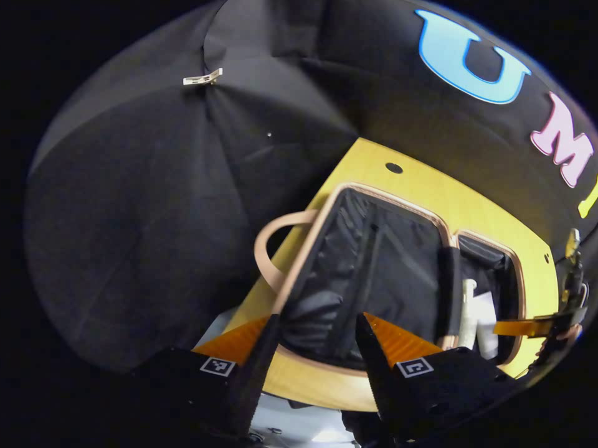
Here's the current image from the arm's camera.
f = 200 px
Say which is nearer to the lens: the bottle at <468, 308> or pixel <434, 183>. The bottle at <468, 308>.
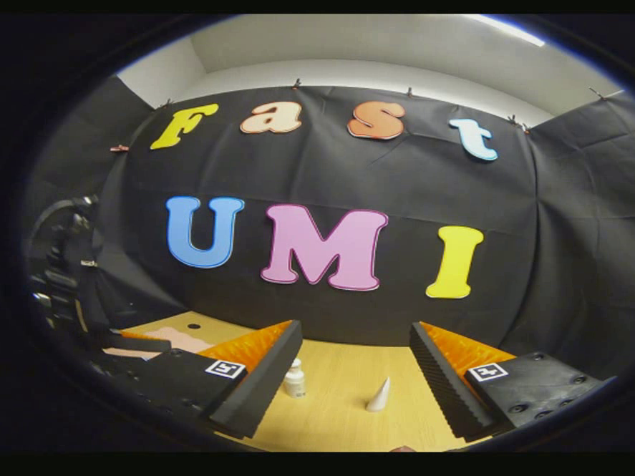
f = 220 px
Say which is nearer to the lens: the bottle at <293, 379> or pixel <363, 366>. The bottle at <293, 379>.
